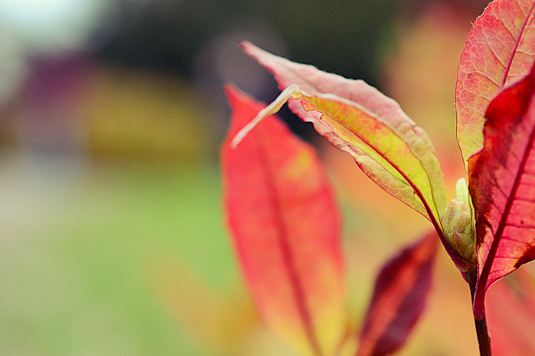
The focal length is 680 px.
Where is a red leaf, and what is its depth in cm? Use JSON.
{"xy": [373, 143], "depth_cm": 10.2}
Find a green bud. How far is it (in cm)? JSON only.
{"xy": [461, 222], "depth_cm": 10.3}
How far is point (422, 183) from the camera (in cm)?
10.6
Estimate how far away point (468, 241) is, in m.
0.104
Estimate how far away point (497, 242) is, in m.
0.100
